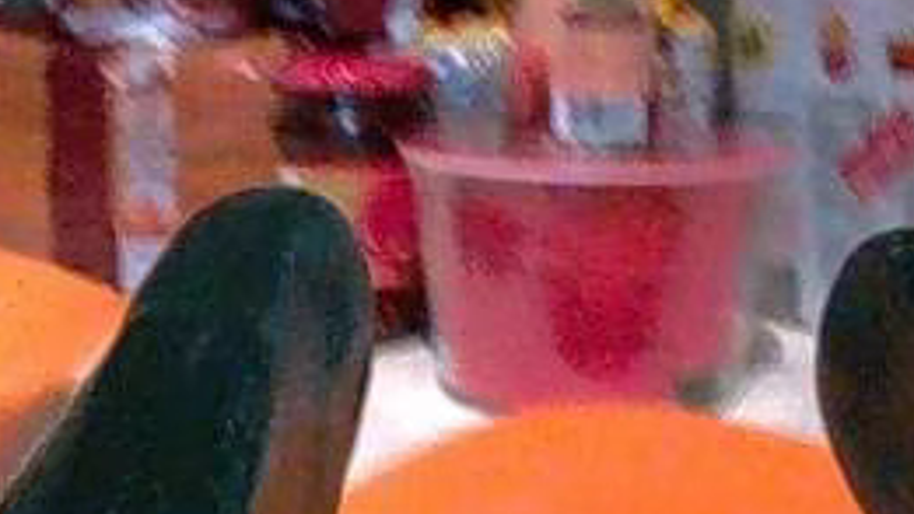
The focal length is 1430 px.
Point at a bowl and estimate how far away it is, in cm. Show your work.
Pixel: (583, 274)
Edges: (428, 272), (744, 272)
Size in the image = 744 − 428 = 316 px
Real size ≈ 10.1 cm
Depth = focal length × real size / size in the image = 1430 × 10.1 / 316 = 45.7 cm
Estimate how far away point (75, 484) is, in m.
0.065
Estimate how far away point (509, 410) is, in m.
0.457
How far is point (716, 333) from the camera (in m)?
0.457
